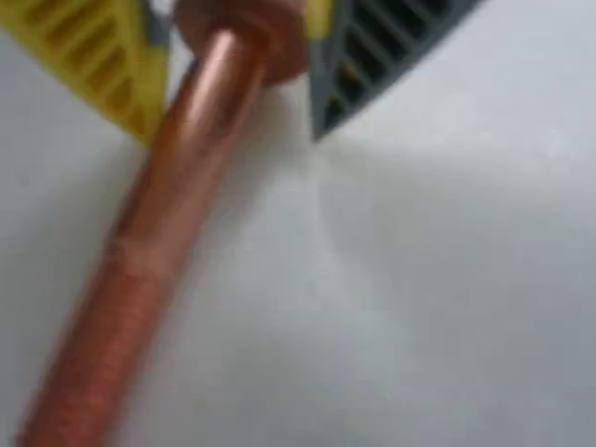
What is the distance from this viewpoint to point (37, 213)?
0.13 metres

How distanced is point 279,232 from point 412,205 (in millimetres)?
43

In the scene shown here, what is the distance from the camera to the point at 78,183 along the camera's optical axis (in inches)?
5.01

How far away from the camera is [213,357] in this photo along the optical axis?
0.517 ft

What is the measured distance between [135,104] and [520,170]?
0.362ft

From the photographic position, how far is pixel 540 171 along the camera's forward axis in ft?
0.42

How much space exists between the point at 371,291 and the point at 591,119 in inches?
3.31

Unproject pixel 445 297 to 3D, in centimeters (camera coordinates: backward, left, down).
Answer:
(-14.9, -5.5, 2.8)

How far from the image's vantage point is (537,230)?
0.14 m

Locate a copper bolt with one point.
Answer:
(178, 185)

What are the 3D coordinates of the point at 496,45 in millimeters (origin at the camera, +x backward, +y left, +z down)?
(-113, -56, -46)

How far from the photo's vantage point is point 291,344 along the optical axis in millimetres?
157

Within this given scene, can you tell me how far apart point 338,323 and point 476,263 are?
52 mm

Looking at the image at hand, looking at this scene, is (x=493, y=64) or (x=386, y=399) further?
(x=386, y=399)

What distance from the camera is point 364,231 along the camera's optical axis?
0.14 meters

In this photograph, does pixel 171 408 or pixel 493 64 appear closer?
pixel 493 64

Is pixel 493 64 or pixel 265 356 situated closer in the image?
pixel 493 64

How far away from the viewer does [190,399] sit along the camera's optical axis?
16.0 cm
